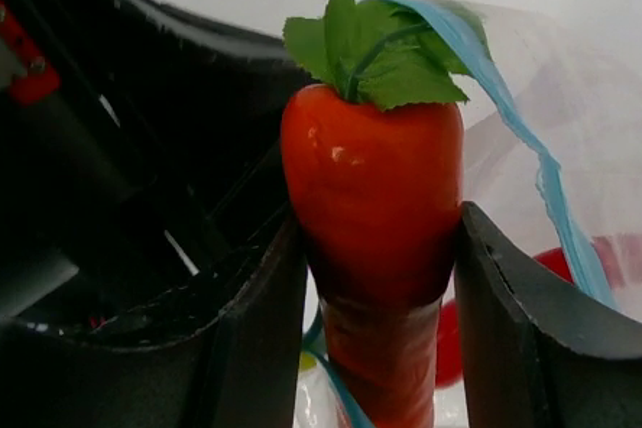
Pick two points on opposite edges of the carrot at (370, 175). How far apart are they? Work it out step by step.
Actual size ≈ 10.7 cm
Edges: (364, 411), (376, 0)
Size in the image = sqrt((376 - 364)^2 + (411 - 0)^2) = 411 px
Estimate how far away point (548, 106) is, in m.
0.343
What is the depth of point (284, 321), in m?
0.095
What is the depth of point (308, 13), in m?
0.448
